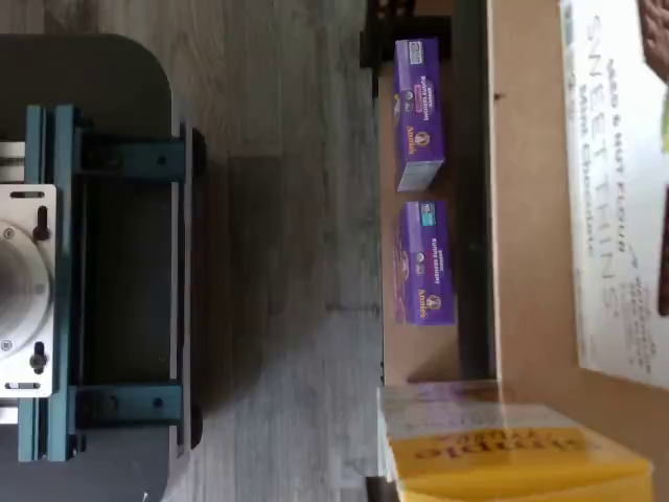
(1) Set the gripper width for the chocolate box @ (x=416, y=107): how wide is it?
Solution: 2.2 in
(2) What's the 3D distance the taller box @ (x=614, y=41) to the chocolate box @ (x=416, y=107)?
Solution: 20.4 in
